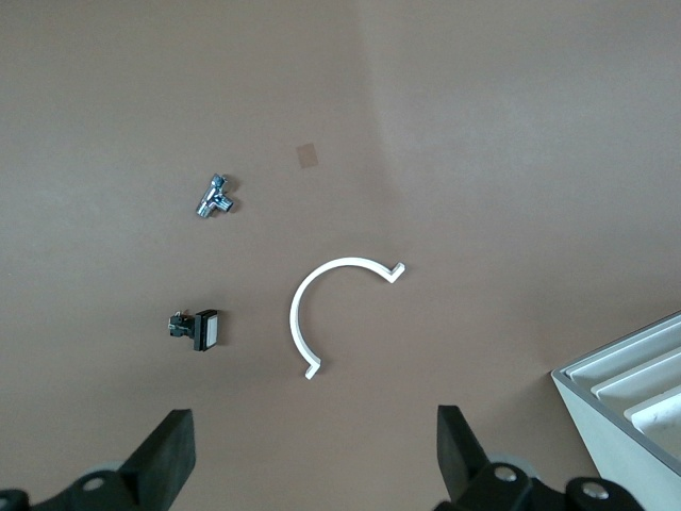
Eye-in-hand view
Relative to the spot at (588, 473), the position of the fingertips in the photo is higher.
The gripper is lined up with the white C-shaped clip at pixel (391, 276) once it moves 0.071 meters to the right and 0.008 meters up.
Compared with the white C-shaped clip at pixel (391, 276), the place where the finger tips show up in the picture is lower.
